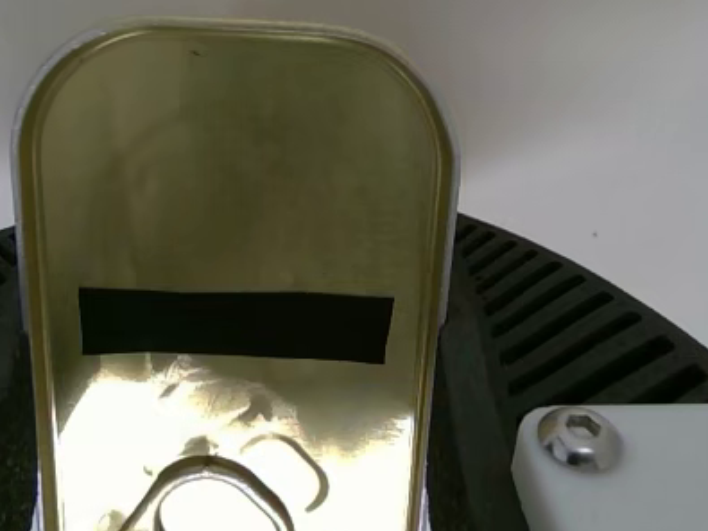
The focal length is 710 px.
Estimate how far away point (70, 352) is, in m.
0.09
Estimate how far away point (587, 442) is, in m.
0.06
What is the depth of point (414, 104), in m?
0.09
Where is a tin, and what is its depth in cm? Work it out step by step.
Pixel: (241, 151)
Edge pixels: (25, 319), (443, 319)
Span in pixels = 443 - 25 = 418 px
Physical span ~ 5.4 cm
Depth = focal length * physical span / span in pixels = 710 * 5.4 / 418 = 9.2 cm
